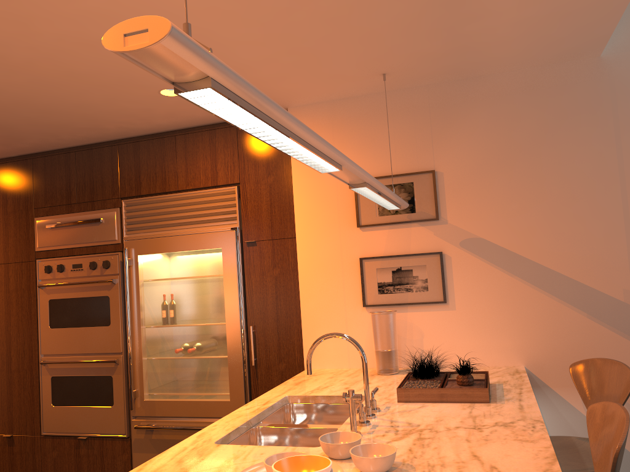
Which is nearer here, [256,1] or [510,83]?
[256,1]

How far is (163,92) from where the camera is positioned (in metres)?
3.14

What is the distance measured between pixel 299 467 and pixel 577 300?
223cm

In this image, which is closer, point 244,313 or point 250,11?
point 250,11

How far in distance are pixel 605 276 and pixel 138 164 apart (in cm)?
308

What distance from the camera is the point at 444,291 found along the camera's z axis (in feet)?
10.4

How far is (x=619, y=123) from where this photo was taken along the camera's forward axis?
2.95 meters

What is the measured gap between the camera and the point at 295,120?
4.21 ft

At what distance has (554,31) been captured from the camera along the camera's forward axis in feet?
8.65

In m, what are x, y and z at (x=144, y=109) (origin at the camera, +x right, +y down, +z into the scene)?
(-1.06, -0.79, 3.39)

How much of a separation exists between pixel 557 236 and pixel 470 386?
45.1 inches

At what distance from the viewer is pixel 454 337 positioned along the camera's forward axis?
3157mm

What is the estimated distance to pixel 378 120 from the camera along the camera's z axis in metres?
3.36

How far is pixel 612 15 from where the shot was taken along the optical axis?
250 cm

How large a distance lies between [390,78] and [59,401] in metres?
3.26

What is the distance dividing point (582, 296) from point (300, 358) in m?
1.69

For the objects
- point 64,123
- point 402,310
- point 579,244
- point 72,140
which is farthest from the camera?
point 72,140

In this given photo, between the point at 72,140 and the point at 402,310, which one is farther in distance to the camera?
the point at 72,140

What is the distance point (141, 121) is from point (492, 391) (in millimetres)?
2707

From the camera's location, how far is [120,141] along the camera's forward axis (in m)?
4.01

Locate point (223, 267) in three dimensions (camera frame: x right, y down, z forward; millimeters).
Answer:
(-614, 212, 3644)

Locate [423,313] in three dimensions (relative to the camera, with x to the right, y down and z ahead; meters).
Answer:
(0.64, 0.46, 3.22)

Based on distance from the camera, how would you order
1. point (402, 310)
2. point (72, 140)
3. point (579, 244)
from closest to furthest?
1. point (579, 244)
2. point (402, 310)
3. point (72, 140)
